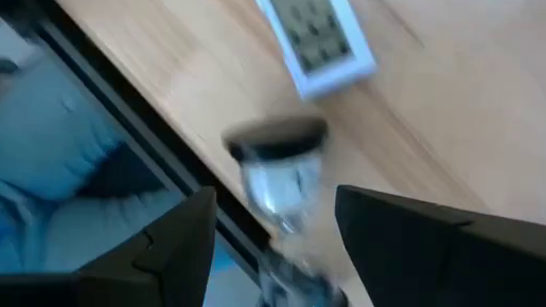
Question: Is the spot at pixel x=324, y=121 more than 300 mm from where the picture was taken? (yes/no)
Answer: No.

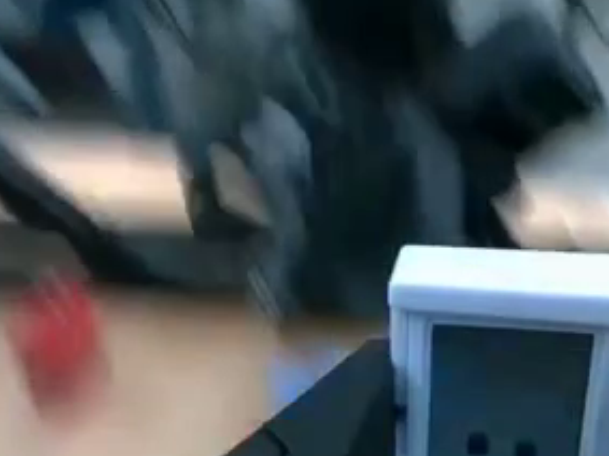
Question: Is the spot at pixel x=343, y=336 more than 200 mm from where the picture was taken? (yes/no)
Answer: Yes.

